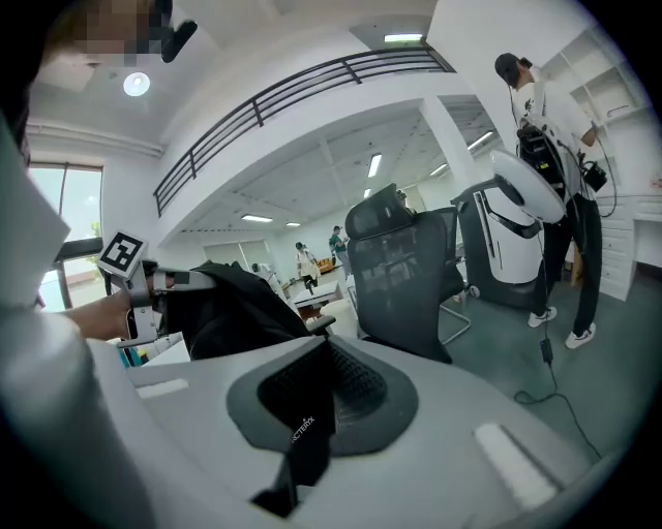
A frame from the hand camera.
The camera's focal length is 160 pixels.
**Question:** In this picture, how far from the camera is the chair located at x=402, y=274 in cm? Answer in JSON.
**Answer:** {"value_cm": 55}

**Question:** depth from camera for pixel x=286, y=272
I need it in cm. Answer in JSON.
**Answer:** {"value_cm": 596}

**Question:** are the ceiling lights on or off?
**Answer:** on

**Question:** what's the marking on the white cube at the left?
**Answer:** black and white square fiducial-style pattern

**Question:** depth of pixel x=247, y=247
I need it in cm. Answer in JSON.
**Answer:** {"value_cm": 529}

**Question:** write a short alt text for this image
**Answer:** Fisheye view of a bright, white two-level workspace with an office chair and several people standing around.

